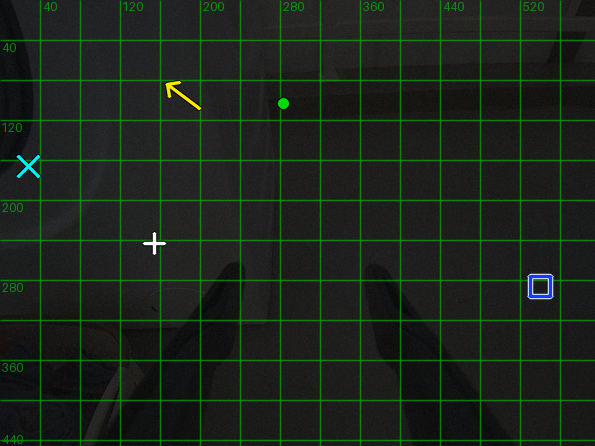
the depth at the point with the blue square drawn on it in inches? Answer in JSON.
{"result_in": 19.6}
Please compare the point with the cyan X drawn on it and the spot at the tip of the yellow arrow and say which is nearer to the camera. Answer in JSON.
{"result": "spot at the tip of the yellow arrow"}
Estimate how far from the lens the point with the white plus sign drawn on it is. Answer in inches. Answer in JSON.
{"result_in": 12.9}
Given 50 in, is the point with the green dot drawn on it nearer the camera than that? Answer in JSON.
{"result": true}
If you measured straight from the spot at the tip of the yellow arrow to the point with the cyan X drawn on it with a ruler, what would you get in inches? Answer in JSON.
{"result_in": 7.2}
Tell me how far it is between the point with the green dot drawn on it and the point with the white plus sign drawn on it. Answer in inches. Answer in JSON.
{"result_in": 27.4}
